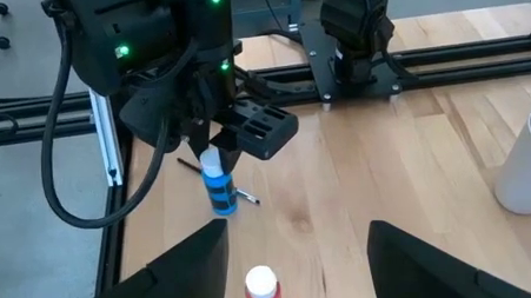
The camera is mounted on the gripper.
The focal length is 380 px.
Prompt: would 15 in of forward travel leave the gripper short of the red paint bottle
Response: no

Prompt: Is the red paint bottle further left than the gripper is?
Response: yes

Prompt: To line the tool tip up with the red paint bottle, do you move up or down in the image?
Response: down

